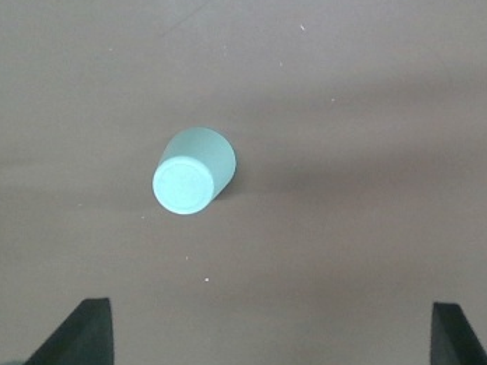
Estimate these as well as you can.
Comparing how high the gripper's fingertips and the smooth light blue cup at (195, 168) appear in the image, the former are lower.
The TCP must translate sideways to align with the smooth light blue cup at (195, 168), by 0.09 m to the left.
